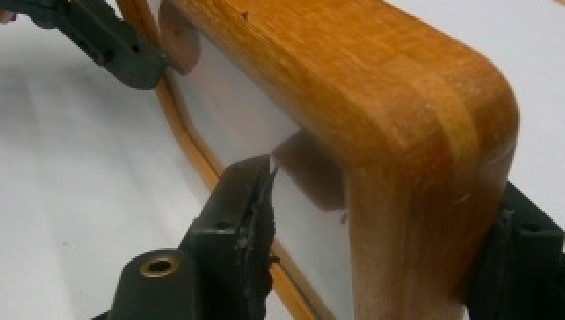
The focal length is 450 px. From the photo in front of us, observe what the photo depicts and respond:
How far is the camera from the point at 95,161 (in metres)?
0.245

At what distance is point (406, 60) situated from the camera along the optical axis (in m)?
0.060

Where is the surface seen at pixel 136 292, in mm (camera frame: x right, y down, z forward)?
(-21, 19, 65)

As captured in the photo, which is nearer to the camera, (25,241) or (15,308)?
(15,308)

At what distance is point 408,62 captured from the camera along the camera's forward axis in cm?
6.0

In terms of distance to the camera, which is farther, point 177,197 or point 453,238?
point 177,197

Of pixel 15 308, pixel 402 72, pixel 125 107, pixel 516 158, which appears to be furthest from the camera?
pixel 125 107

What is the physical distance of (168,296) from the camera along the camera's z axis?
0.211 feet

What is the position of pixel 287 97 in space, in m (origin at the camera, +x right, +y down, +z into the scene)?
(0.001, -0.009, 0.067)

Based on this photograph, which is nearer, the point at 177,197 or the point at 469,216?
the point at 469,216

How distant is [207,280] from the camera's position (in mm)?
75

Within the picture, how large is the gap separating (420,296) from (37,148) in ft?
0.791

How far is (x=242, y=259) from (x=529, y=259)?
4.8cm

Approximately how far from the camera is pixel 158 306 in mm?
62

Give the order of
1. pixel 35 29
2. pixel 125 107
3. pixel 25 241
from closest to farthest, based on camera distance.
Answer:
pixel 25 241, pixel 125 107, pixel 35 29

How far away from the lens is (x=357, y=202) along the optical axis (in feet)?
0.201

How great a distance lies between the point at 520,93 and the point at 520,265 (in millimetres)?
239

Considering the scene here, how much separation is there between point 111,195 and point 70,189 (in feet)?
0.073

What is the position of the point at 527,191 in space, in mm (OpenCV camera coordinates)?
(124, 16, 216)

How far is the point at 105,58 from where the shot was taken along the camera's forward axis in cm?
17.9

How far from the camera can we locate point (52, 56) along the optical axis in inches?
12.47

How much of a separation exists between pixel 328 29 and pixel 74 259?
17.7 cm

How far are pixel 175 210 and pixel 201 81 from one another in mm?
84
